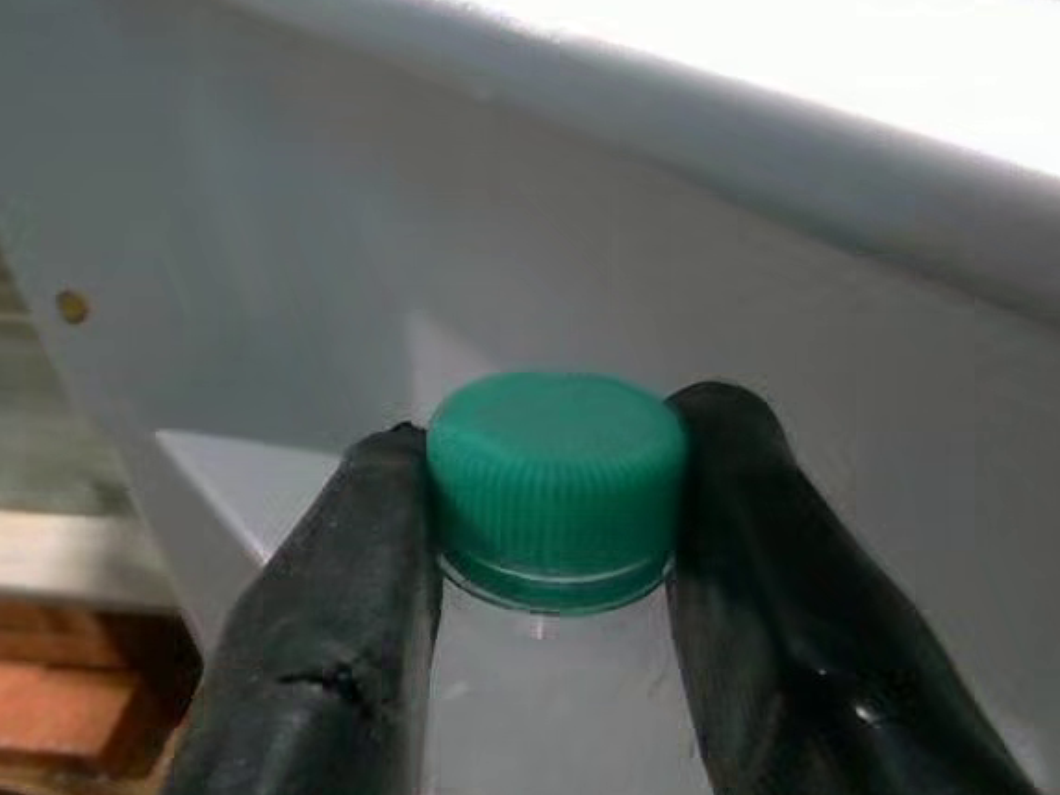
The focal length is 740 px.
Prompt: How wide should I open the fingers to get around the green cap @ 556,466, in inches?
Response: 1.0 inches

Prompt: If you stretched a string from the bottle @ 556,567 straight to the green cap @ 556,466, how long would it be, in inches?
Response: 0.4 inches

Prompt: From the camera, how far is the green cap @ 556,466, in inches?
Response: 2.9 inches

